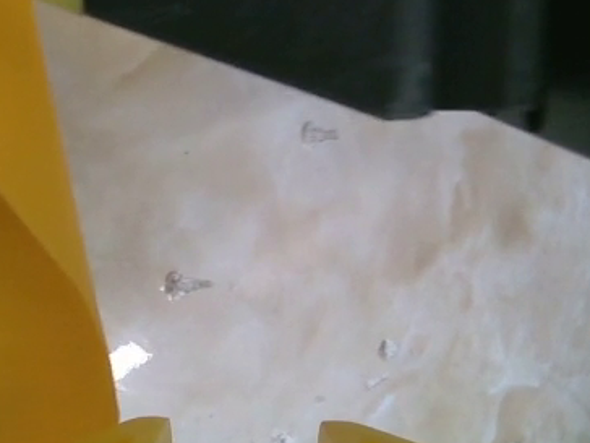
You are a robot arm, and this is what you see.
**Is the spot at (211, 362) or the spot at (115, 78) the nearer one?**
The spot at (115, 78)

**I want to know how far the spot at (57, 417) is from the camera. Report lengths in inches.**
~4.5 inches

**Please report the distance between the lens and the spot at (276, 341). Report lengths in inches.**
~6.3 inches

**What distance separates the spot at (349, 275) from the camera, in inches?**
~7.0 inches

